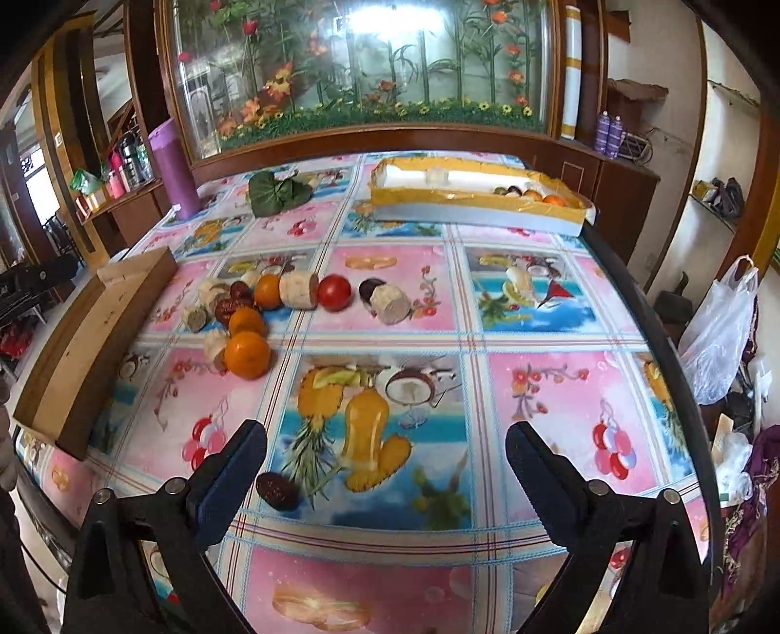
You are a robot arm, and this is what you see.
Suppose you skip the red tomato seen at [334, 296] except when it is nearer the camera than the dark round fruit seen at [277, 489]. Do you skip the red tomato seen at [334, 296]?
yes
If this photo were converted to a disparity image with closer points shown lighter, which would be darker, the dark round fruit seen at [277, 489] or the red tomato seen at [334, 296]?
the red tomato
Would moving the red tomato seen at [334, 296] a bit to the left, as the camera sees it, bring it sideways closer to the purple bottle seen at [164, 139]?
yes
If you scanned the image starting at its left edge, which would you reach last, the beige chunk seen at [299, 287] or the purple bottle seen at [164, 139]?
the beige chunk
